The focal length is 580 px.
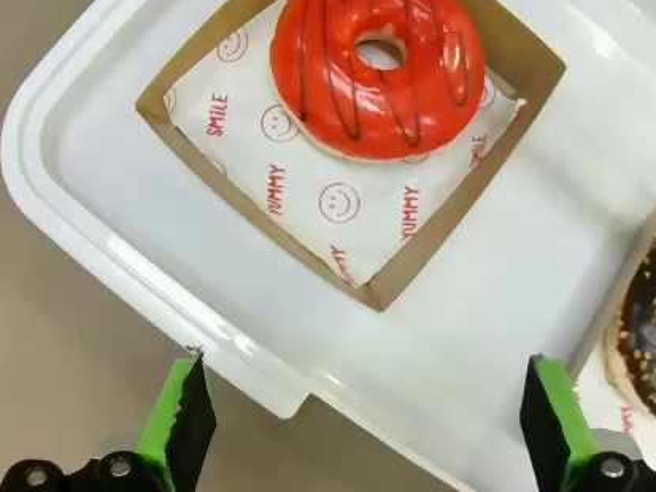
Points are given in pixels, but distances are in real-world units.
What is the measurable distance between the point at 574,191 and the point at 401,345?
11.2 cm

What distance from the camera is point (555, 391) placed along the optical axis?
0.116 meters

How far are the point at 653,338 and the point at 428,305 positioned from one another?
0.104 metres

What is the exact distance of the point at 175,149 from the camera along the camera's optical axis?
0.727 ft

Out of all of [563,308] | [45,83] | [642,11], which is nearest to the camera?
[45,83]

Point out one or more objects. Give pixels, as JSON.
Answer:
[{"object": "red-glazed donut", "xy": [377, 56]}]

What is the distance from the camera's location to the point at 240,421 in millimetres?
243

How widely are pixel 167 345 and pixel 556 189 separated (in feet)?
0.632

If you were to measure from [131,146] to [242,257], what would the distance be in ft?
0.228

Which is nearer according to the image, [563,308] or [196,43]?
[196,43]

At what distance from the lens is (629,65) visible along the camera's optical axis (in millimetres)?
271

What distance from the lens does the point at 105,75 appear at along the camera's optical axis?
23.6cm

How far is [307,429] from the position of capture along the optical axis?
0.804ft

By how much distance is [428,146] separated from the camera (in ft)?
0.748

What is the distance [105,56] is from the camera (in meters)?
0.232

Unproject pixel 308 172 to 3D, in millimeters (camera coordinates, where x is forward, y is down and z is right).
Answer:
(246, -32, -8)

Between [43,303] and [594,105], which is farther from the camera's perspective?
[594,105]

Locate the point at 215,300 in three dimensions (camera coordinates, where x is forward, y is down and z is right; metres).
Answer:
(0.235, 0.023, -0.047)
